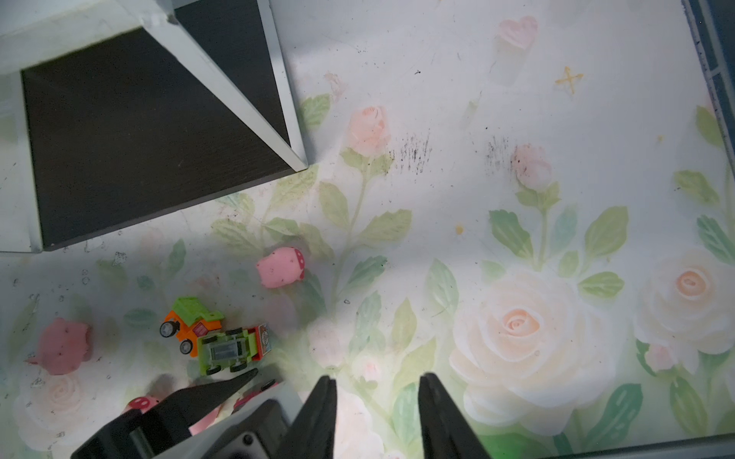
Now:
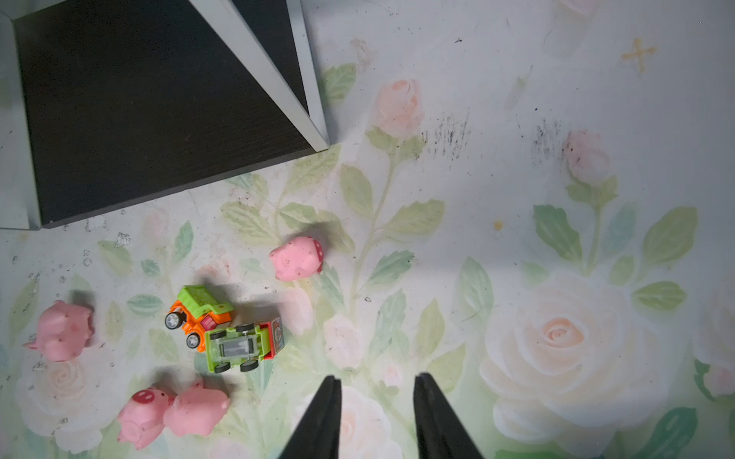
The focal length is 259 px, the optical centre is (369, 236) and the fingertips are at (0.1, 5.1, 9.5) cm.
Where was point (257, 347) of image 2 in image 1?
[245, 349]
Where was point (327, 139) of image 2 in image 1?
[306, 160]
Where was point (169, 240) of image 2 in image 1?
[163, 256]
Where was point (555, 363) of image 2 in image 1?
[516, 351]
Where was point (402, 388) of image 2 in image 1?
[381, 382]
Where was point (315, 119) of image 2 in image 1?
[294, 143]
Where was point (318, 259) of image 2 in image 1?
[300, 266]
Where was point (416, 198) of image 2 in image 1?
[387, 209]
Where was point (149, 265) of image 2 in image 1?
[144, 281]
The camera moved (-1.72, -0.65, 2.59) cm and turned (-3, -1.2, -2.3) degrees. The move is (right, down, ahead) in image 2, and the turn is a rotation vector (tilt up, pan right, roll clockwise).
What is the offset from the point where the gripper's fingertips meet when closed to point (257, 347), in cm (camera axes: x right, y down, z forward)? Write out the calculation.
Match in image 1: (245, 349)
Lens distortion: small
With the camera's turn undone = (245, 349) rotated by (3, 1.2, 2.3) degrees = (250, 327)
Parallax in y = 327 - 347 = -20 px
Pixels from centre = 327 - 236 = 91 px
Depth = (focal length · move down - pixels from centre · move ahead) / parallax = (259 · (-0.65) - 91 · 2.59) / (-20) = (-168.35 - 235.69) / (-20) = -404.04 / (-20) = 20.2 cm
Right of the camera ≈ -8.8 cm
Down from the camera ≈ 8.1 cm
From the fingertips = (right, down, depth) - fingertips = (-8.8, 8.1, 20.2) - (0.1, 5.1, 9.5) = (-8.9, 3.0, 10.7) cm
Between the fingers? no
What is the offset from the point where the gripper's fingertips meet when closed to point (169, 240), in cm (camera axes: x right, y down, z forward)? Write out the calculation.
Match in image 1: (163, 256)
Lens distortion: small
With the camera's turn undone = (163, 256) rotated by (3, 1.2, 2.3) degrees = (172, 234)
Parallax in y = 234 - 240 = -6 px, too small to triangulate
Depth by eye ≈ 24.5 cm
Right of the camera = (x - centre x) · depth / focal length = (169 - 369) · 24.5 / 259 = -18.9 cm
Down from the camera = (y - centre y) · depth / focal length = (240 - 236) · 24.5 / 259 = 0.4 cm
From the fingertips = (right, down, depth) - fingertips = (-18.9, 0.4, 24.5) - (0.1, 5.1, 9.5) = (-19.0, -4.7, 15.0) cm
Between the fingers? no
